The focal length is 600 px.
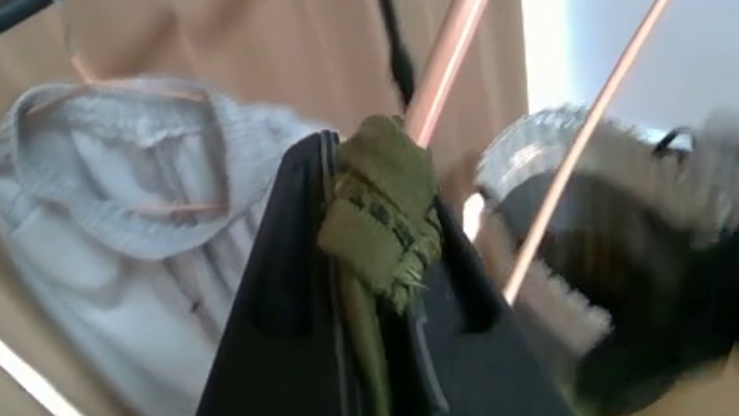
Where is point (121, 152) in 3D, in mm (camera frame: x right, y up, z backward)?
(-228, 51, -521)

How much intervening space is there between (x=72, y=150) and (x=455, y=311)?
0.528 metres

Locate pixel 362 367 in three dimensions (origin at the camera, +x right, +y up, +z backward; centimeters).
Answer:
(-0.1, -2.2, -8.3)

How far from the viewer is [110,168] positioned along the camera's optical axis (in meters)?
0.539

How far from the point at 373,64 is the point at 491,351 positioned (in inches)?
42.22

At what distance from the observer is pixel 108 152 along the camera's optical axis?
526 mm

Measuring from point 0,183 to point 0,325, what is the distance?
165mm

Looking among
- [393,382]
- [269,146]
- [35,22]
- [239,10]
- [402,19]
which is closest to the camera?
[393,382]

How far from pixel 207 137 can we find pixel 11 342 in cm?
36.0

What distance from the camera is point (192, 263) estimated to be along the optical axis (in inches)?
21.13

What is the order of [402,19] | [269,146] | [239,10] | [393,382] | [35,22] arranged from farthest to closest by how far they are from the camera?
[402,19], [239,10], [35,22], [269,146], [393,382]

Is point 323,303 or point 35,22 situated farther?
point 35,22

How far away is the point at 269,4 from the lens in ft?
2.879

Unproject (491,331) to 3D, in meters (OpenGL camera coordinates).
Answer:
(0.017, -0.017, -0.088)

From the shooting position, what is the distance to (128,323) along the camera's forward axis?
2.146 ft

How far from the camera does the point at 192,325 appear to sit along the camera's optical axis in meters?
0.633

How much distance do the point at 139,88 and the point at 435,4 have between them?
89.3 centimetres

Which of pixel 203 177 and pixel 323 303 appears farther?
pixel 203 177

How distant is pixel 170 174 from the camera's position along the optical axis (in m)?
0.527

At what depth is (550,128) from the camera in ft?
4.044

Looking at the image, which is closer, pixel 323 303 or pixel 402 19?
pixel 323 303

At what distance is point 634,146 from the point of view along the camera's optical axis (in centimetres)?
104.2

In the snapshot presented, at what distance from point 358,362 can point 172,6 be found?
2.460 feet
